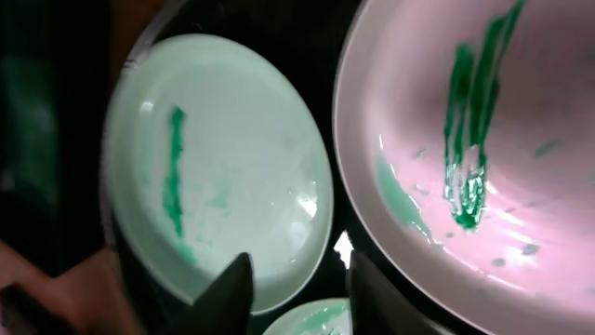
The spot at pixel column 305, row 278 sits 17.4 centimetres from the camera.
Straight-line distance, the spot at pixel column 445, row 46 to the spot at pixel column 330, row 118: 6.4 centimetres.
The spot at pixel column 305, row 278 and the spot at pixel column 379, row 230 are 5.3 centimetres apart.
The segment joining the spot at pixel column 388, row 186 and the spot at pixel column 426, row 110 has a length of 4.3 centimetres.
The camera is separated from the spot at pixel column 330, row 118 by 16.6 centimetres.
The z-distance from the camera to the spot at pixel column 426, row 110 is 13.7 centimetres.
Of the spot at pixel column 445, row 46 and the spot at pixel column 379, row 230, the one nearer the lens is the spot at pixel column 445, row 46.
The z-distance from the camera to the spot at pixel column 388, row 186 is 15.7 centimetres.
